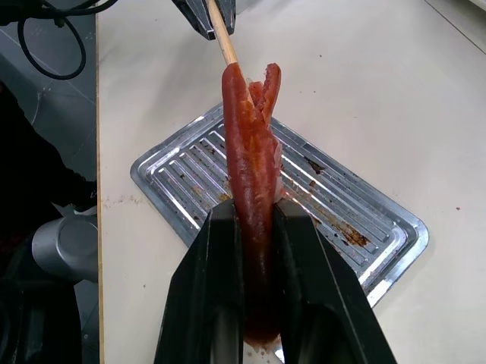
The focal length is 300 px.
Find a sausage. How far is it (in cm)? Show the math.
Location: (254, 151)
Edge pixels: (251, 83), (251, 343)
Size in pixels = 343 - 83 = 260 px
True size ~ 8.0 cm
Depth = focal length * true size / size in pixels = 300 * 8.0 / 260 = 9.2 cm
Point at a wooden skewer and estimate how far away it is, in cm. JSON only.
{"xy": [226, 47], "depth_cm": 12.4}
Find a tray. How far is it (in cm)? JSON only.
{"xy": [181, 176], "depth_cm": 27.0}
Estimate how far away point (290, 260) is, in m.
0.065
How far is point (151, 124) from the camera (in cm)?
31.3
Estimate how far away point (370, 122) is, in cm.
27.0
